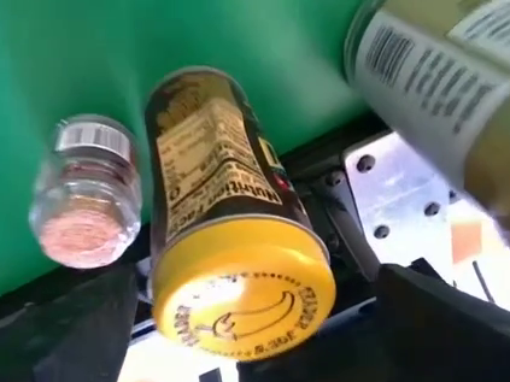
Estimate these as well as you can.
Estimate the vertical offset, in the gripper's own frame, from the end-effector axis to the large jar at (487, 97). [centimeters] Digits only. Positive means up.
+4.9
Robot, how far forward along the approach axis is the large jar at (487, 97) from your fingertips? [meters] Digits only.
0.009
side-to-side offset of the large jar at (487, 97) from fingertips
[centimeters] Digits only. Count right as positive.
+5.8
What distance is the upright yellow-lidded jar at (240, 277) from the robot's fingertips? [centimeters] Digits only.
2.0
